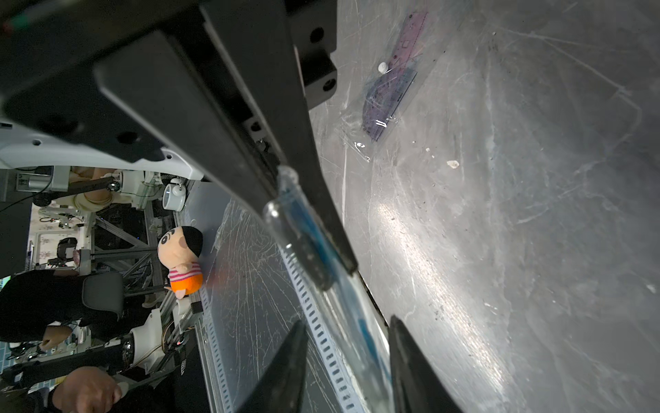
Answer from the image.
Question: Need to align with the purple pouch at column 387, row 96: what's my horizontal and vertical correction? Answer in a sentence.
Answer: I'd say 6.4 cm right and 6.4 cm up.

Question: How far to go forward till I'm level with the purple pouch at column 387, row 96? Tell me briefly.
Answer: 29.5 cm.

